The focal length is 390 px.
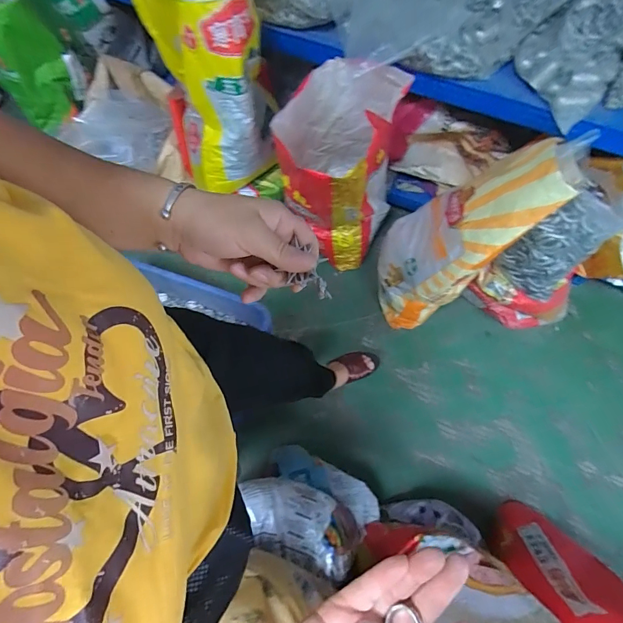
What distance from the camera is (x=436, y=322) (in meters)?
1.329

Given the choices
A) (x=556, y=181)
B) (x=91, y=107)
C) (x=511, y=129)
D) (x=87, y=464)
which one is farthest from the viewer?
(x=91, y=107)

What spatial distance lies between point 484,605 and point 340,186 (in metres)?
0.796

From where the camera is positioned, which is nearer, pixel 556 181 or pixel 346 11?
pixel 556 181

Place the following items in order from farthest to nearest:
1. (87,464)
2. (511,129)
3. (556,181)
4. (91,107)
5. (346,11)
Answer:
(91,107) → (511,129) → (346,11) → (556,181) → (87,464)

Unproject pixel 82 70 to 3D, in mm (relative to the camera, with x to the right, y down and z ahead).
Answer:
(-723, -760, 1218)

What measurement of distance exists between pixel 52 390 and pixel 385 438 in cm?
114.2

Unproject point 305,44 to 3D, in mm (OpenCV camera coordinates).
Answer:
(-15, -718, 1037)

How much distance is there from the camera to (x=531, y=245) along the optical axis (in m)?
0.997

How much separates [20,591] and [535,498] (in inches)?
51.58

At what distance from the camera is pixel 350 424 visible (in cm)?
120.8

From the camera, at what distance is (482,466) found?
1.140m

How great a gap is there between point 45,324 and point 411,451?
117.3 cm

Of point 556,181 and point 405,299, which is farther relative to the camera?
point 405,299

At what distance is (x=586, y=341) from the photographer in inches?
49.99

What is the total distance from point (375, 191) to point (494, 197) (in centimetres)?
37.2

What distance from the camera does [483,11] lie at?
83.7 cm

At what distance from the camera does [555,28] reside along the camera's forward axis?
2.689 feet

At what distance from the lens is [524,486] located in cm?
112.2

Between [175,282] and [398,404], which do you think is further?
[398,404]

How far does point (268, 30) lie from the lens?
40.14 inches

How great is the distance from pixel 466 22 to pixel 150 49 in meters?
1.127

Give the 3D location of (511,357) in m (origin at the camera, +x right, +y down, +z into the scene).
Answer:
(0.652, 0.150, 1.262)
